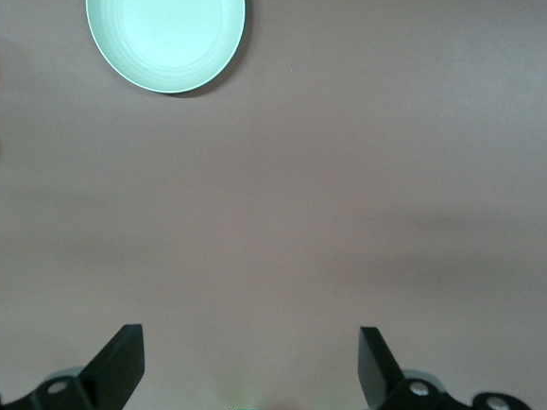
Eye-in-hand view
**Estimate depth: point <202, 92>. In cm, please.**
55.4 centimetres

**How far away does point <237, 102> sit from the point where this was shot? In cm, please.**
55.4 centimetres

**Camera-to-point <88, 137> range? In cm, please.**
58.2 centimetres

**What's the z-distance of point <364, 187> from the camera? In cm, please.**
56.8 centimetres

